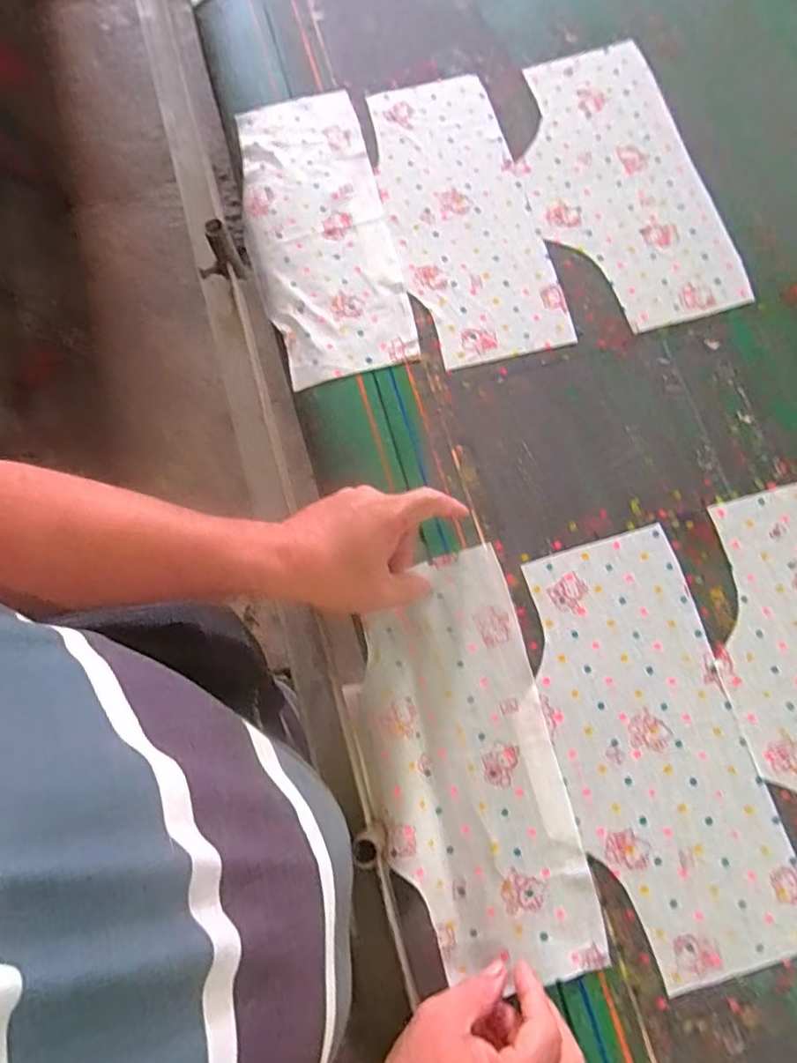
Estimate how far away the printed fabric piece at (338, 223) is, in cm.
58.4
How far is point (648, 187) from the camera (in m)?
0.583
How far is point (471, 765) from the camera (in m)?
0.450
